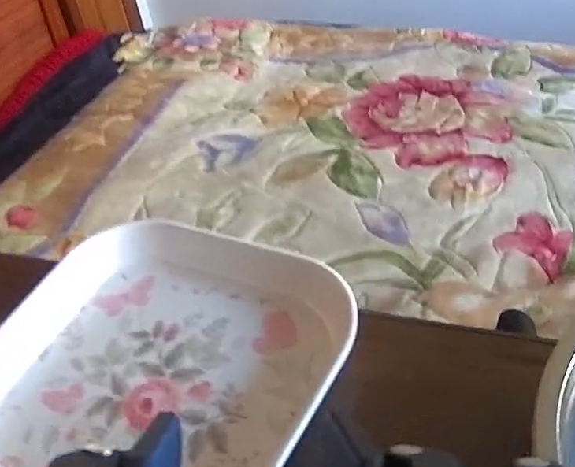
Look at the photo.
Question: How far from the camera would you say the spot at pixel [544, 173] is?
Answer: About 28.6 inches

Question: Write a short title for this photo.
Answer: Floral tray beside a flowered bedspread

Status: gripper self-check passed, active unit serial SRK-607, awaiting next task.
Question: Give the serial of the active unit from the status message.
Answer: SRK-607

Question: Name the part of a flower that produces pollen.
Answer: The anther

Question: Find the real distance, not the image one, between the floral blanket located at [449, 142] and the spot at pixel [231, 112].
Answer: About 13.8 inches

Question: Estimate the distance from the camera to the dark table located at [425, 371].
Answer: About 8.3 inches

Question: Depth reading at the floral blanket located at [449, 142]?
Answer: About 31.4 inches

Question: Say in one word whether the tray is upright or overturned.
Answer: Upright

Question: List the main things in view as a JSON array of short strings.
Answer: ["white tray with a floral pattern", "floral bedspread", "dark brown surface", "round pale rim at the right edge", "red fabric", "reddish-brown wood"]

